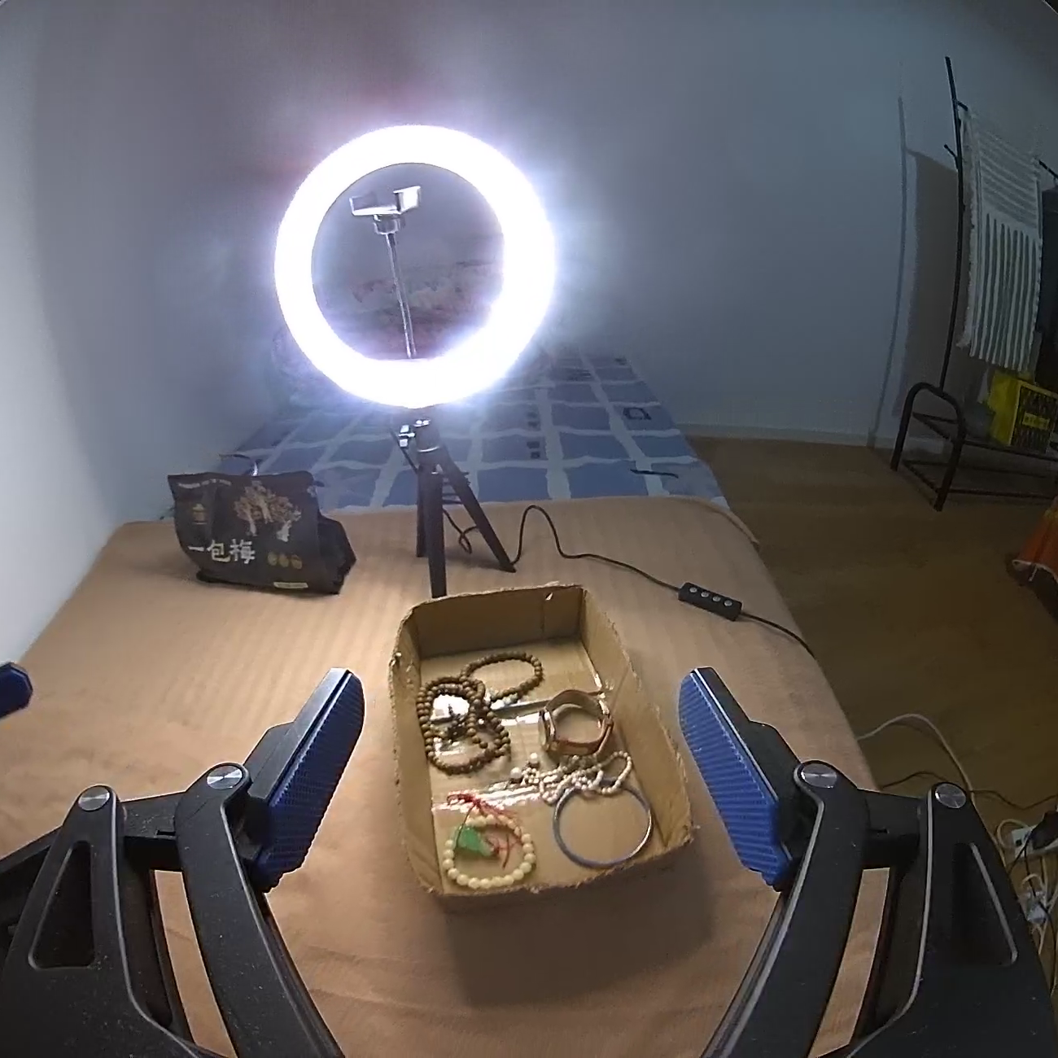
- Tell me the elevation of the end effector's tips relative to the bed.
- 24.3 cm.
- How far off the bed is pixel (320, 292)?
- 32.7 cm.
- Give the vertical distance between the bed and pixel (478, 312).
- 29.3 cm.
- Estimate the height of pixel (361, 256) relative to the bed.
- 35.5 cm.
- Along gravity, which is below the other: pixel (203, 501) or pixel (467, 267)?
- Pixel (203, 501).
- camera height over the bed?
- 34.4 cm.
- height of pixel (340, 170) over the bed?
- 44.1 cm.
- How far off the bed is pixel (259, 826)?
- 27.0 cm.
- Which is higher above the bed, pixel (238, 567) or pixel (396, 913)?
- Pixel (238, 567).
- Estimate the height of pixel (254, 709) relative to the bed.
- 0.0 cm.
